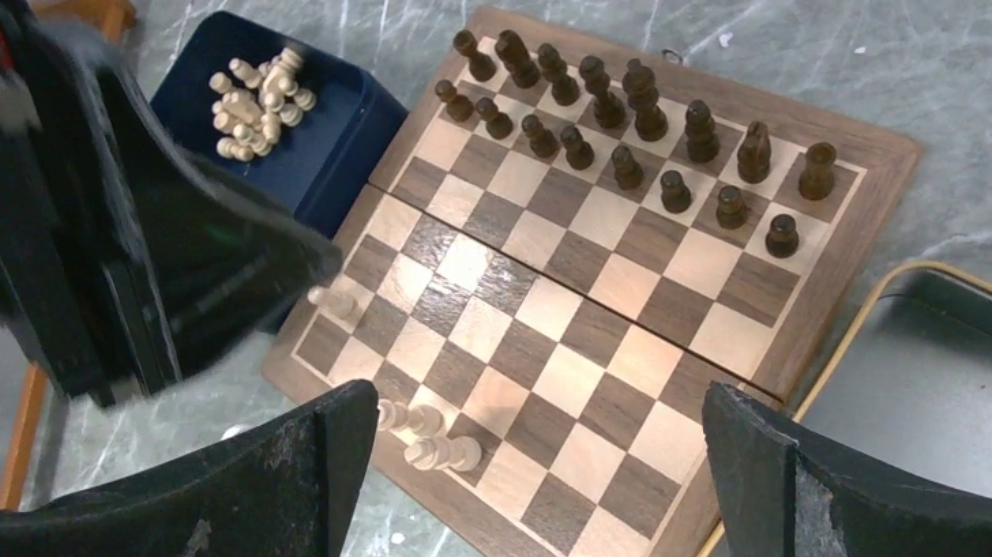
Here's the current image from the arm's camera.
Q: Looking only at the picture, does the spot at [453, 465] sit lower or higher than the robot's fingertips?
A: lower
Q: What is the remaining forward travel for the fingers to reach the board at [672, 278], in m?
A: around 0.135 m
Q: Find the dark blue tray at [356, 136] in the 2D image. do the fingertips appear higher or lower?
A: lower
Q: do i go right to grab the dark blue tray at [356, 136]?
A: nope
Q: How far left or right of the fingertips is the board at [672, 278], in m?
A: right: 0.063 m
